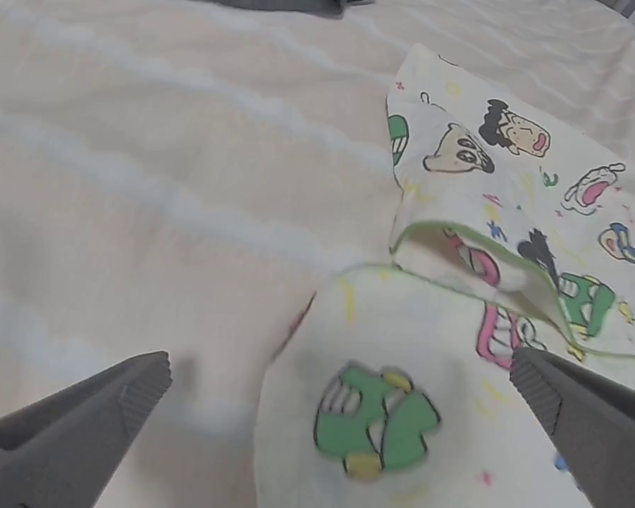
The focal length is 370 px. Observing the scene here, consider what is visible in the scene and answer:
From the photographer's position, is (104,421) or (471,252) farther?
(471,252)

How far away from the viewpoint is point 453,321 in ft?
0.516

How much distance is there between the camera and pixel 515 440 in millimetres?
150

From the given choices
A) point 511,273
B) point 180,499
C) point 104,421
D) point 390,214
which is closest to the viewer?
point 104,421

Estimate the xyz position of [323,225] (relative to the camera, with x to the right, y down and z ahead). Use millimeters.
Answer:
(3, -13, 170)

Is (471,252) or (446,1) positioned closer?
(471,252)

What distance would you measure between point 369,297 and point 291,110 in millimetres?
115

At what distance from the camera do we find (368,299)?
6.23 inches

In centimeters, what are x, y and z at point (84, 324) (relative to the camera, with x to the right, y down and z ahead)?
(-8.3, 2.8, 12.1)

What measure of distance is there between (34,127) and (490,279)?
231 mm

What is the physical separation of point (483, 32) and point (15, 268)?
489mm

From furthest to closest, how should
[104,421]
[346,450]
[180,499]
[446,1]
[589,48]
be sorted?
[589,48]
[446,1]
[346,450]
[180,499]
[104,421]

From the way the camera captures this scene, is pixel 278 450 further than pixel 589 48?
No

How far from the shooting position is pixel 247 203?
6.42 inches

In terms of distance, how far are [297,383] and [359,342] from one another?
0.030m

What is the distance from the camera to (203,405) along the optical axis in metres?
0.124

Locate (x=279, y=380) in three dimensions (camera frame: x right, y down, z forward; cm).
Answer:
(-1.4, 4.8, 13.6)

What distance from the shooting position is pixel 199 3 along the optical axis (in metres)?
0.223

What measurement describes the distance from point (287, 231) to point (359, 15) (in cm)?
24.0

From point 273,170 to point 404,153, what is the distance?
8.1cm

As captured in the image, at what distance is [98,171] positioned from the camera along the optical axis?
14.5cm

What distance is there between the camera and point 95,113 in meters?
0.156

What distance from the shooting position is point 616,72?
0.412m
